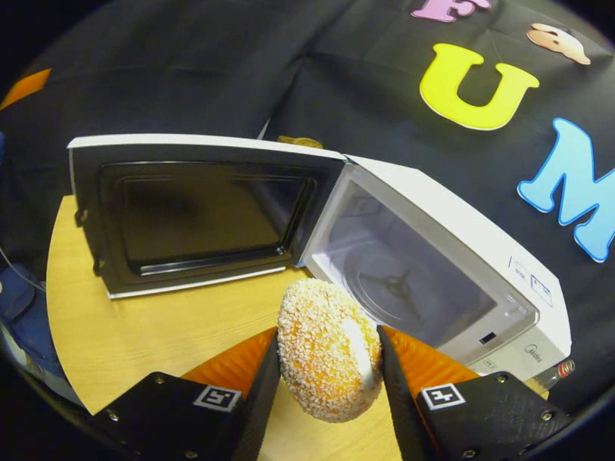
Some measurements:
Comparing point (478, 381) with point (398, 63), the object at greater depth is point (398, 63).
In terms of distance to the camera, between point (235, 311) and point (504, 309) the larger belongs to point (235, 311).
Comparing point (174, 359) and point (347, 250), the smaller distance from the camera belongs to point (174, 359).
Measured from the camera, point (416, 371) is 8.1 centimetres away.
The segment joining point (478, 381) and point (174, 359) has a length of 31.3 centimetres.
